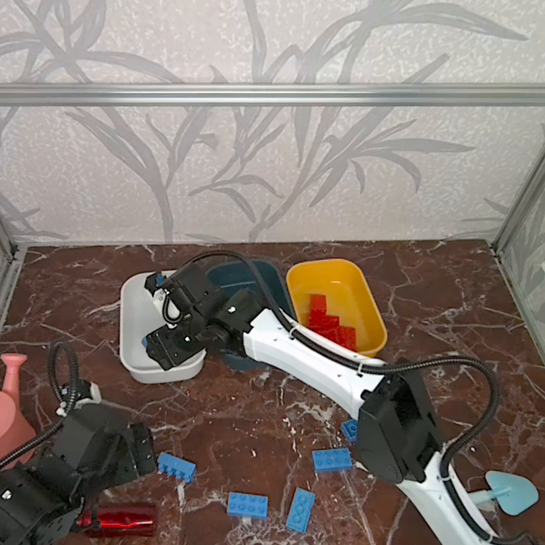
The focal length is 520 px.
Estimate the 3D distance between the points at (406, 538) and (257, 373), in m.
0.376
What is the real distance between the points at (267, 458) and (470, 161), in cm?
75.0
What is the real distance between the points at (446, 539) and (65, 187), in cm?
96.9
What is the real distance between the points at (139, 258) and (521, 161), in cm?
86.3
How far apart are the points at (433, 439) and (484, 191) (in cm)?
75.5
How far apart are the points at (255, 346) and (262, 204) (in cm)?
59.2
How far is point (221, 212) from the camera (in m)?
1.205
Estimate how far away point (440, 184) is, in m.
1.155
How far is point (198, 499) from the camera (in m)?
0.861
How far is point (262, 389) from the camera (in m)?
0.991
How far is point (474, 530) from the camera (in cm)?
62.2
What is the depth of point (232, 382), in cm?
100.3
